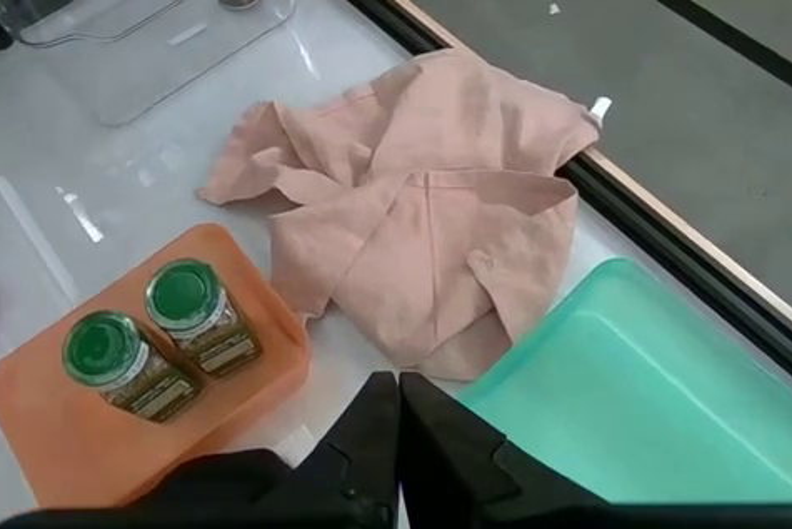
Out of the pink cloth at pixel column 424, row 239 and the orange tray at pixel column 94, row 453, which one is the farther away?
The pink cloth.
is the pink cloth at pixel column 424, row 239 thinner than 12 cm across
No.
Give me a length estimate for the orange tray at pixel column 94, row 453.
~18.8 cm.
